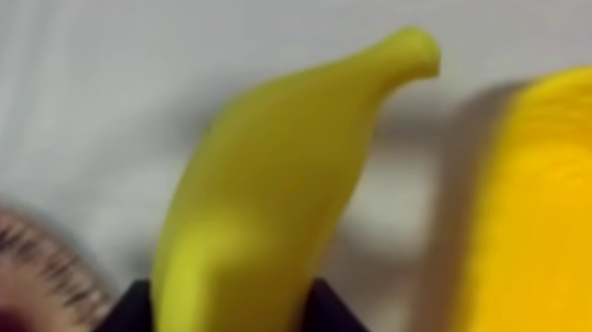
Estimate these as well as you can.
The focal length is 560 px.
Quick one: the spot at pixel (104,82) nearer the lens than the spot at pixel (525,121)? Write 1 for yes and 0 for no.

0

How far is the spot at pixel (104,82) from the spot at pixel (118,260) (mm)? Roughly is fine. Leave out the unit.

113

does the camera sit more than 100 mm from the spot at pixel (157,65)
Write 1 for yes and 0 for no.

1

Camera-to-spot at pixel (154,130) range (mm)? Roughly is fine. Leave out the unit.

333

